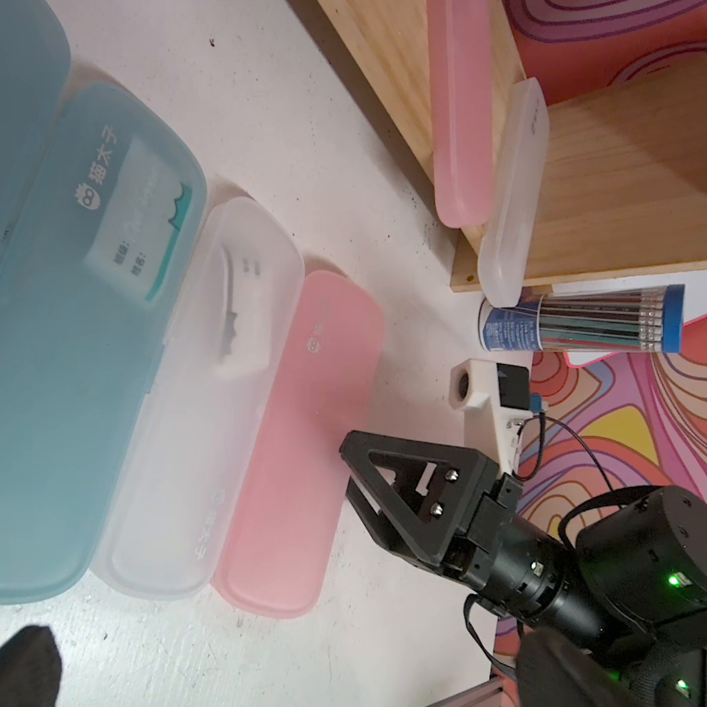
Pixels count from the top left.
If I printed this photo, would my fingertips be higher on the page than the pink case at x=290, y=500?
Nope.
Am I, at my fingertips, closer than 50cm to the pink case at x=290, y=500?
Yep.
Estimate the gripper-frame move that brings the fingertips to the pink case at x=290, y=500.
Left: 0.6cm, then down: 11.6cm, then forward: 19.0cm.
